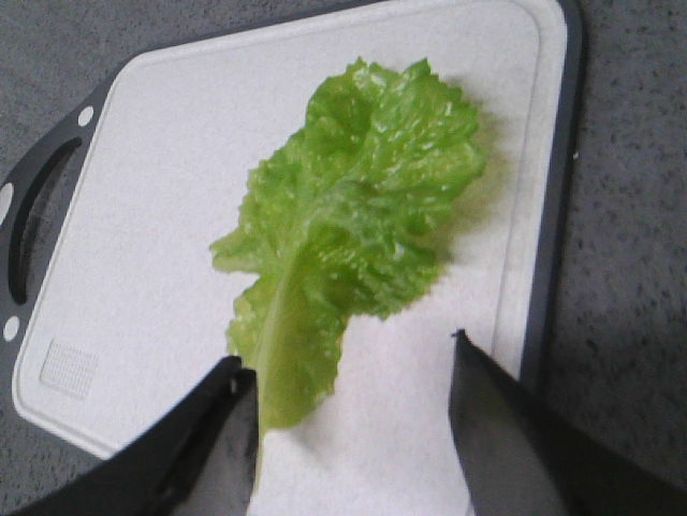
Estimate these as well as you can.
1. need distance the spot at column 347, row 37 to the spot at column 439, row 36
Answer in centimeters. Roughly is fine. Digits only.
5
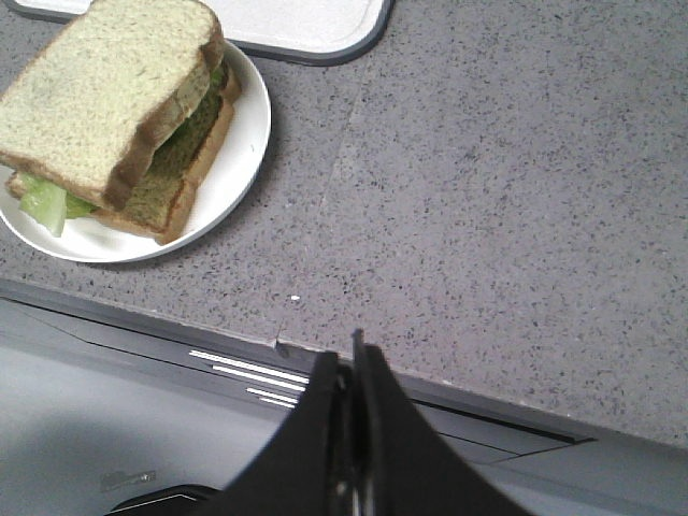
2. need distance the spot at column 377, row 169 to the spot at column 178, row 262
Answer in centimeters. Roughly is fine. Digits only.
14
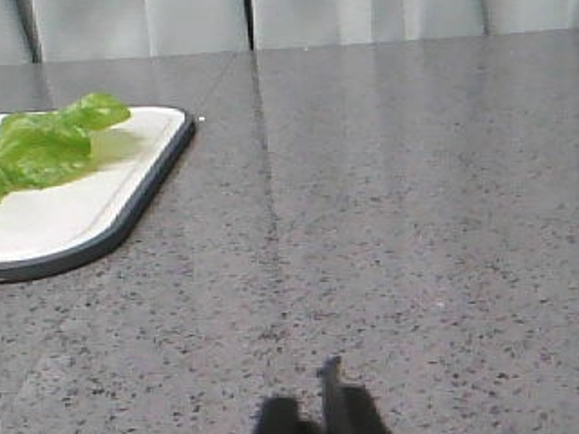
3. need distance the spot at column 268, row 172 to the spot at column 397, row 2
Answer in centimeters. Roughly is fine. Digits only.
32
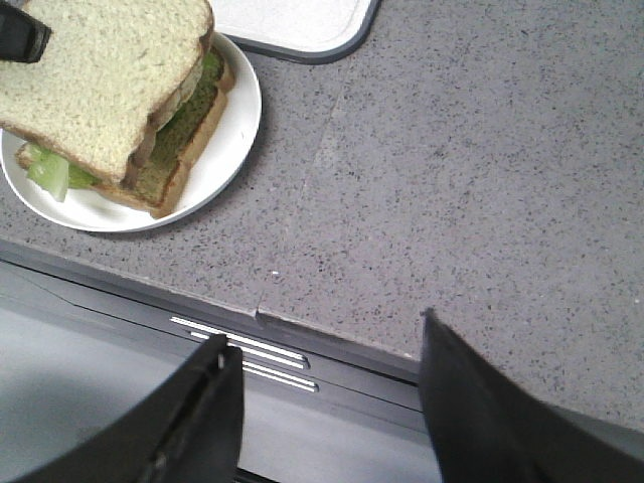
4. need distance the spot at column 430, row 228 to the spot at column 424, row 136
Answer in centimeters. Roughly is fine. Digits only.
7
